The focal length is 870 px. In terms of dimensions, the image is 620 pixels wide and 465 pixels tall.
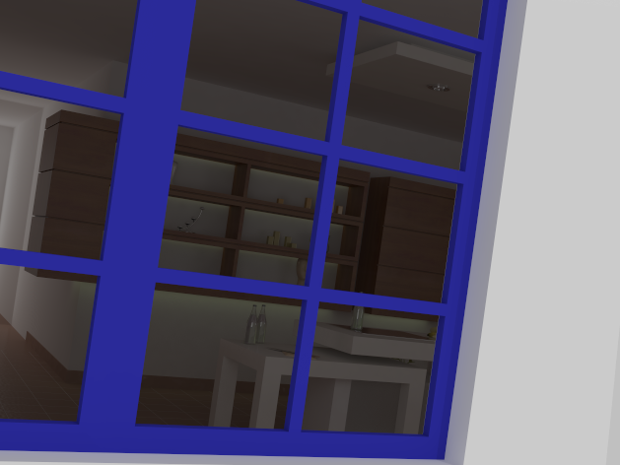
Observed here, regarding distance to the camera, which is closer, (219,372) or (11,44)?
(219,372)

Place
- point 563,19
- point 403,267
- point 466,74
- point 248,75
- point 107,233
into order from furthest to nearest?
point 403,267 → point 248,75 → point 466,74 → point 563,19 → point 107,233

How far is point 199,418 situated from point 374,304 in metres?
4.22

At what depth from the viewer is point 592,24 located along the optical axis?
7.34 feet

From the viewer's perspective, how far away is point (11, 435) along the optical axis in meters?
1.76

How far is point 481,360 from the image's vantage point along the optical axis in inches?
83.5

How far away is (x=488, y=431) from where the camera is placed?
7.00 feet

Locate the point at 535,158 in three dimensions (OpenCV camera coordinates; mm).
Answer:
(569, -188, 2173)

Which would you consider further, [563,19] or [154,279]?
[563,19]

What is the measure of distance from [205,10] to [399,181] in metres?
2.96

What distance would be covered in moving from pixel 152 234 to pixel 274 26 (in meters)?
3.50

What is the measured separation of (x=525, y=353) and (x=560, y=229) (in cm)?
33

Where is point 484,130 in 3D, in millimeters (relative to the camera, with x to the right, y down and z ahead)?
(444, -260, 2207)

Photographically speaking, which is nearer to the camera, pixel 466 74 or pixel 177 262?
pixel 466 74

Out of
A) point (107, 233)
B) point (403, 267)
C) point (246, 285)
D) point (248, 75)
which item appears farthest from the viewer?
point (403, 267)

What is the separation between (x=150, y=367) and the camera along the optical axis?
708cm

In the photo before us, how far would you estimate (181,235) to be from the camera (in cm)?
680

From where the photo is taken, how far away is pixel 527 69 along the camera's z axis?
2.16 m

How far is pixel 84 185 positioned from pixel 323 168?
475cm

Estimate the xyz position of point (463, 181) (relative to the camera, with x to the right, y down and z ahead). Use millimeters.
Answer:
(388, -128, 2185)

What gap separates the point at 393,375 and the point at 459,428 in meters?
2.79

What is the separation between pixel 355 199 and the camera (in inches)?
297

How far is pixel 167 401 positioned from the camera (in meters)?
6.56
